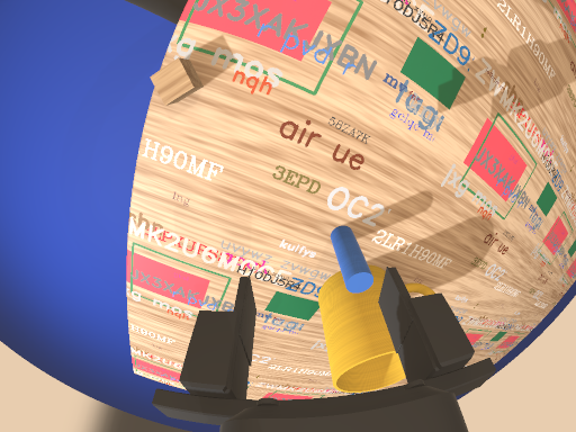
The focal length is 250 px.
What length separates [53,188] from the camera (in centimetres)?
79.4

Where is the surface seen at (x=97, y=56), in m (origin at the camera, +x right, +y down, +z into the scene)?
(-0.655, -0.547, 0.574)

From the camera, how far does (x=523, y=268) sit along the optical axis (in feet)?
0.958

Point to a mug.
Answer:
(360,334)

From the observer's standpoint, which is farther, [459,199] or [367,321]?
[459,199]

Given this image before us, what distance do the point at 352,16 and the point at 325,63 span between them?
0.044 metres

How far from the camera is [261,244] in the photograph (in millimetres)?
234

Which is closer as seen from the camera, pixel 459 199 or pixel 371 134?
pixel 371 134

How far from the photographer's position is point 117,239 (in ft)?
3.083

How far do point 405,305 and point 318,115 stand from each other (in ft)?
0.485

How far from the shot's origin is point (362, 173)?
203 millimetres

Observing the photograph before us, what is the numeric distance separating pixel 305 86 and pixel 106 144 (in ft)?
2.954

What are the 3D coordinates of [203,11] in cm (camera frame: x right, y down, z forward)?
(-6.1, -14.6, 13.3)

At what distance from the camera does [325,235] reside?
23.2cm

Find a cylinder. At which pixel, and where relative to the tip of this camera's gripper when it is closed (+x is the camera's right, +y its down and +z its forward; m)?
(351, 260), offset (0.035, 0.003, 0.086)

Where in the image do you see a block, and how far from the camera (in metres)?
(176, 81), 0.138 metres

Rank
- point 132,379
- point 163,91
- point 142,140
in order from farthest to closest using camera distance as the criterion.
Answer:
point 132,379, point 142,140, point 163,91

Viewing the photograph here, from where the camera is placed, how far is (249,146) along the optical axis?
0.617ft

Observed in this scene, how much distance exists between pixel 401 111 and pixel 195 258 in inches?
9.04

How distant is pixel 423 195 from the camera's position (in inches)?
8.48
